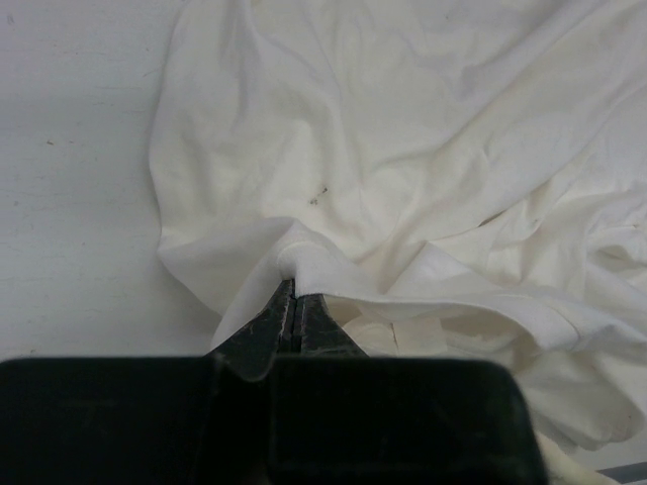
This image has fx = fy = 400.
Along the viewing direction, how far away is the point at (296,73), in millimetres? 220 millimetres.
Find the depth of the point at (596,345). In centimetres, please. 24.5 centimetres.
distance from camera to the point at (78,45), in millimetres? 256 millimetres.
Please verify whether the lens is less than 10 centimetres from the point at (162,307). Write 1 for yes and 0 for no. 0
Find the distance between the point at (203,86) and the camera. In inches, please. 10.5 inches.
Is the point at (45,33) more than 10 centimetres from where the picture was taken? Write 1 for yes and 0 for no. 1
